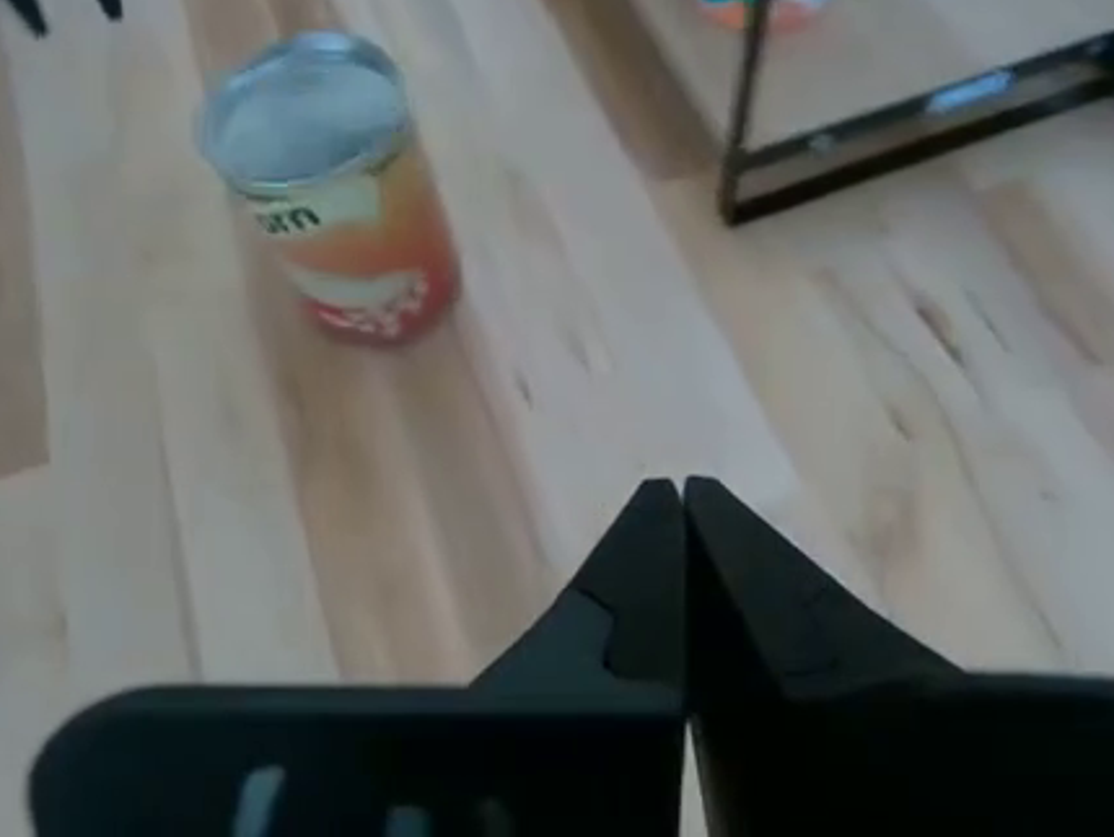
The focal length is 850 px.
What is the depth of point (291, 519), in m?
0.309
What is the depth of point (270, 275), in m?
0.359
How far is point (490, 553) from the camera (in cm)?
30.0
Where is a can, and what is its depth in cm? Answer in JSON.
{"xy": [309, 149], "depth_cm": 27.1}
